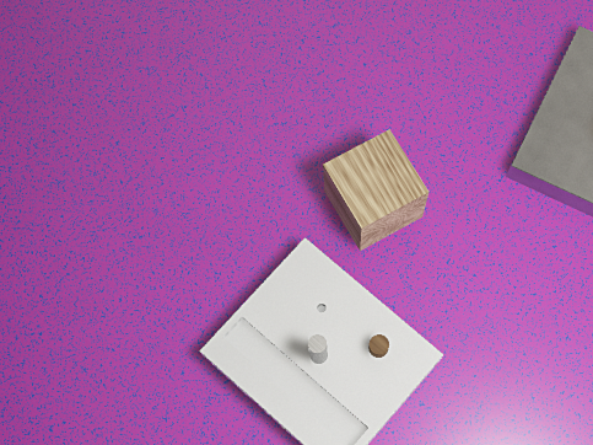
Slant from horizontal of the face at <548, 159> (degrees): 0 deg
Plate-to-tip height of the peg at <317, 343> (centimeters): 4.0cm
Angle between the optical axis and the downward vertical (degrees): 19 deg
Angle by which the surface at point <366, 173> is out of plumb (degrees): 90 deg
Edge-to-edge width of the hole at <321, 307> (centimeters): 0.6cm
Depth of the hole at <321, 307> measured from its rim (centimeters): 0.6cm
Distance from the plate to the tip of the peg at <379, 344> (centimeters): 1.3cm
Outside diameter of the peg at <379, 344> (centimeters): 1.3cm
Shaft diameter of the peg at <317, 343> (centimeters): 1.2cm
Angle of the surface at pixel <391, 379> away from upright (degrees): 90 deg
